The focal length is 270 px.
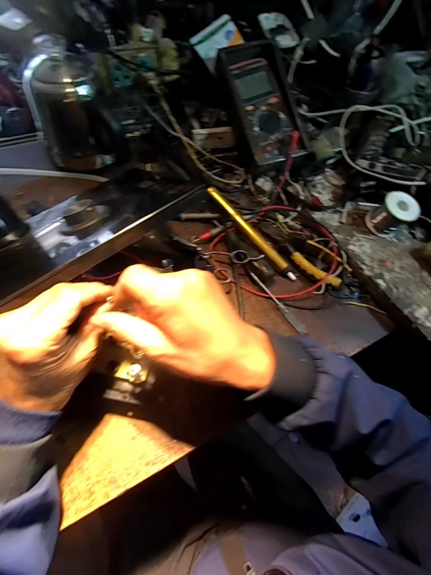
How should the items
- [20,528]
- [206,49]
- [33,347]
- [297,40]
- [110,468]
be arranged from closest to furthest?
[33,347], [20,528], [110,468], [206,49], [297,40]

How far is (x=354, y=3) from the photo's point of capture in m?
0.593

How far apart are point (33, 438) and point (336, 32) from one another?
0.898m

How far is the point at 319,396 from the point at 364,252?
0.960ft

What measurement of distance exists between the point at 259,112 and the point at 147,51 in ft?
0.673

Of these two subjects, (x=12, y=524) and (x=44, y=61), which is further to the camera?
(x=44, y=61)

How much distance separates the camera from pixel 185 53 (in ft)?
1.643

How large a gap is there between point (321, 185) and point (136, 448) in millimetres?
501

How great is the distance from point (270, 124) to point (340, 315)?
1.146 feet

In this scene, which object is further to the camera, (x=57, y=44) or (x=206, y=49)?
(x=206, y=49)

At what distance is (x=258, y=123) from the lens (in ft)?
1.572

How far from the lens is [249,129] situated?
1.539 ft

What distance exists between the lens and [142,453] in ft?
0.969

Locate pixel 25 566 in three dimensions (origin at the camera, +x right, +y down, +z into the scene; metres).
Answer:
(-0.148, 0.217, 0.212)

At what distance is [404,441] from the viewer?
25.7 cm

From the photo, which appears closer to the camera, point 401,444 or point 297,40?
point 401,444

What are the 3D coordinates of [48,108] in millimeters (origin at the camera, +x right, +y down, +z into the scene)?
(-255, -274, 417)

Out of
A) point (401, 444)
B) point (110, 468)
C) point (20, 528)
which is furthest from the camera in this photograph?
point (110, 468)

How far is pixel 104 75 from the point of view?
44.5cm

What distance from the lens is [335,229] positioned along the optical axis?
448mm

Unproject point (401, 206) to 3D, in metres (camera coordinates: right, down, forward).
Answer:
(0.283, -0.122, 0.414)

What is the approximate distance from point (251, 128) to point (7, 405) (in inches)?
19.84

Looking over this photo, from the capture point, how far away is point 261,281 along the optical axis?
0.407 meters
